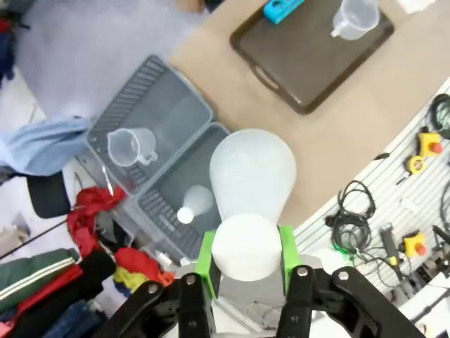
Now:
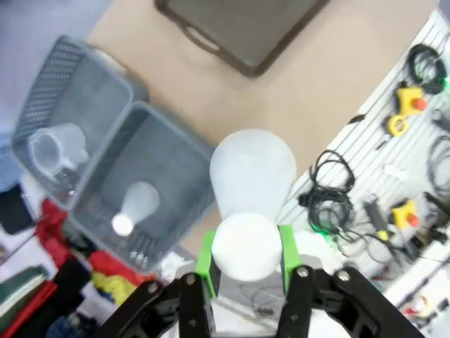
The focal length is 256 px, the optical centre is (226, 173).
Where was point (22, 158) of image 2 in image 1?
[96, 149]
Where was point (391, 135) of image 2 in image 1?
[410, 173]
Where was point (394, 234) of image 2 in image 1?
[402, 261]
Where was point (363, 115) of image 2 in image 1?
[388, 154]
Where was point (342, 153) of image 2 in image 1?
[367, 185]
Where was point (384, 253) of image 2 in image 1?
[392, 278]
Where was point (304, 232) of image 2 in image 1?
[326, 249]
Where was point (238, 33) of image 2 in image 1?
[295, 76]
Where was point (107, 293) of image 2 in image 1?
[127, 289]
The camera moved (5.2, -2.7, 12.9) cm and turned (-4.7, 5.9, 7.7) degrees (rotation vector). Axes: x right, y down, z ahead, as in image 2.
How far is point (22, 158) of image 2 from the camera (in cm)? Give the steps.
In image 1: (96, 149)
Lens distortion: too large to triangulate
Depth ≈ 46.4 cm
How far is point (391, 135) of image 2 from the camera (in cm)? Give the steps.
In image 1: (410, 173)
Lens distortion: too large to triangulate
Depth ≈ 64.9 cm
